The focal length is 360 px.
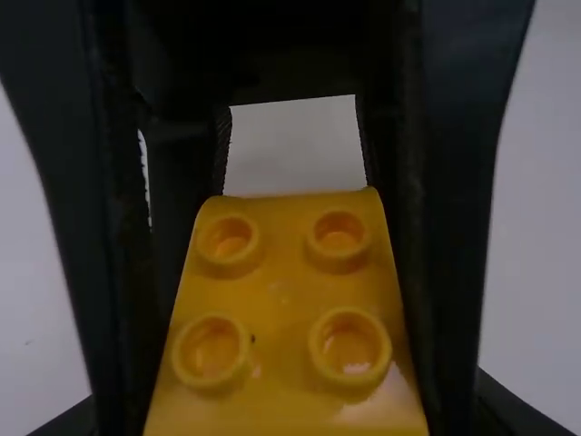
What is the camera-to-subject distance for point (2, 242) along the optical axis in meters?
0.14

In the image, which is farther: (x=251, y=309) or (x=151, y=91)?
(x=151, y=91)

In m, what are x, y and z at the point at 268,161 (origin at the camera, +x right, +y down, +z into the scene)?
(-0.014, -0.027, 0.161)

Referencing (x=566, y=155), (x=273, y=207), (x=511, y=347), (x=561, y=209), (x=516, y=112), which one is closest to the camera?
(x=273, y=207)

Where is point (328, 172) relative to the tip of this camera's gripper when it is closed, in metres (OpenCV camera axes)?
(0.013, -0.056, 0.061)

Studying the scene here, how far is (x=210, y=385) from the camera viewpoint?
4.3 cm

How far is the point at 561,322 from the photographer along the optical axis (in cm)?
10.9

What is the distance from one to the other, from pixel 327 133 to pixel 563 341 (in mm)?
123

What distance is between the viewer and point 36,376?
0.10 meters

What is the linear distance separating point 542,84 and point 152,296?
0.23 metres

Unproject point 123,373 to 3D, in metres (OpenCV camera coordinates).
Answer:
(-0.022, 0.020, 0.045)

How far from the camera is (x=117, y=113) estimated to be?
0.145 ft

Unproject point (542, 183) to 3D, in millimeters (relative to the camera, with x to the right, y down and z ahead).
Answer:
(103, -16, 148)

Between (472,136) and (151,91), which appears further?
(151,91)

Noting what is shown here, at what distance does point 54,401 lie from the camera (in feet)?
0.32

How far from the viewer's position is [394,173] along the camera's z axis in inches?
2.82

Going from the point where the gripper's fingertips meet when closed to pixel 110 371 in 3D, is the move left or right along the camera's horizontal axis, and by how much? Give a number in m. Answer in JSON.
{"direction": "left", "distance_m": 0.025}

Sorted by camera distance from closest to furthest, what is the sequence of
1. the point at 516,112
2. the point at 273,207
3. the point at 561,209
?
the point at 273,207
the point at 561,209
the point at 516,112

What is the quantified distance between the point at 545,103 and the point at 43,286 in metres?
0.24

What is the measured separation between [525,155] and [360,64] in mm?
114

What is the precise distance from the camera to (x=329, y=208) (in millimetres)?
59

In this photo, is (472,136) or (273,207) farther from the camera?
(273,207)

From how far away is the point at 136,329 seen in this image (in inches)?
1.79

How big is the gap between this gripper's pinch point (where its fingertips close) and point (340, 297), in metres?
0.05

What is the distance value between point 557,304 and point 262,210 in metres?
0.11

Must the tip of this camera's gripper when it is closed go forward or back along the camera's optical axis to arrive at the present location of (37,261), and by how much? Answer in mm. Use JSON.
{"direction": "forward", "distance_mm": 34}

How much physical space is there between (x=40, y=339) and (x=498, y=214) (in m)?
0.17
